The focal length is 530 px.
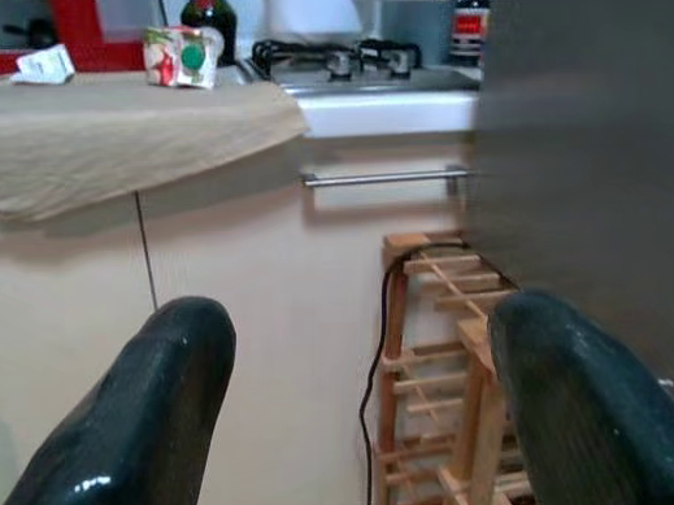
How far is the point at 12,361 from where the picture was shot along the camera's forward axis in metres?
0.636

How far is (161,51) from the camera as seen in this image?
699 mm

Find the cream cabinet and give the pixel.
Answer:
(224, 299)

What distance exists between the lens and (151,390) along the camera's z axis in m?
0.065

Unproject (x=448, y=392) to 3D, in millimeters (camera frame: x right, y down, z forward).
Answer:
(156, 197, 737)

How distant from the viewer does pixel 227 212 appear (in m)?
0.616

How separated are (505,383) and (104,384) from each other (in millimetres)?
69

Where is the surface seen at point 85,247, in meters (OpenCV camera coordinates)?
(-0.290, -0.006, 0.596)

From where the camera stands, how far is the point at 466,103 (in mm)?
609

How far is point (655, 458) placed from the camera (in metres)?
0.059

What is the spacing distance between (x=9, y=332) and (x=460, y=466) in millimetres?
544

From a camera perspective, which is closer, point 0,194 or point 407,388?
point 0,194

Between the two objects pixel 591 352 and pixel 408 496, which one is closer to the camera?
pixel 591 352

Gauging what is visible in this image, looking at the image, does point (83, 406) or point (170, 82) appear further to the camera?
point (170, 82)

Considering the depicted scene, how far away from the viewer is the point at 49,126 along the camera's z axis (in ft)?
1.723

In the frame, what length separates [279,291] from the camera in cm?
67.8

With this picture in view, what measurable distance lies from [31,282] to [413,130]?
1.557ft

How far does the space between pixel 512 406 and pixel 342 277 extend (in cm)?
59.4
